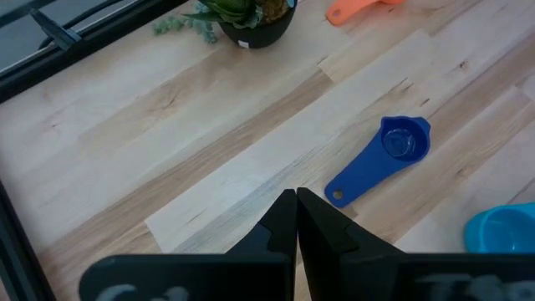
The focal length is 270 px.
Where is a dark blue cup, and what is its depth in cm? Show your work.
Pixel: (380, 157)
Edges: (327, 184), (428, 122)
Size in pixels = sqrt((428 - 327)**2 + (184 - 122)**2) = 119 px
Real size ~ 13.0 cm
Distance from the camera = focal length * real size / size in pixels = 270 * 13.0 / 119 = 29.5 cm
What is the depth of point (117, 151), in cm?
30.9
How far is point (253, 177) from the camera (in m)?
0.301
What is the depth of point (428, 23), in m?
0.366
